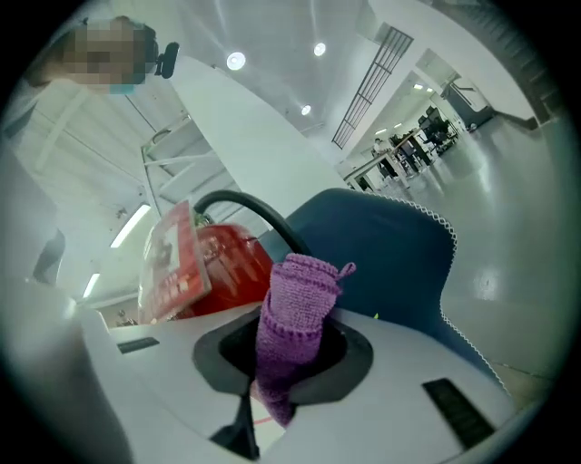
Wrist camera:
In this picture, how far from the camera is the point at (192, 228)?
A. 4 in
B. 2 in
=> A.
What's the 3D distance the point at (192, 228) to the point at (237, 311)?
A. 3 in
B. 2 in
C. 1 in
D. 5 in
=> A.
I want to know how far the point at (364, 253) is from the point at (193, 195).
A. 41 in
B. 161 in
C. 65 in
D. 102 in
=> A.
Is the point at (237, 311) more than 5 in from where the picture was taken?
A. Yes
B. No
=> B.
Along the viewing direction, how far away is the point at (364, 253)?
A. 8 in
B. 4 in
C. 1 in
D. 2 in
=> A.
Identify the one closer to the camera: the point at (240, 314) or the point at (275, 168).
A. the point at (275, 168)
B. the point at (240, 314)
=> B.
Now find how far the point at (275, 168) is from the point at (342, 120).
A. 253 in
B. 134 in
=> A.
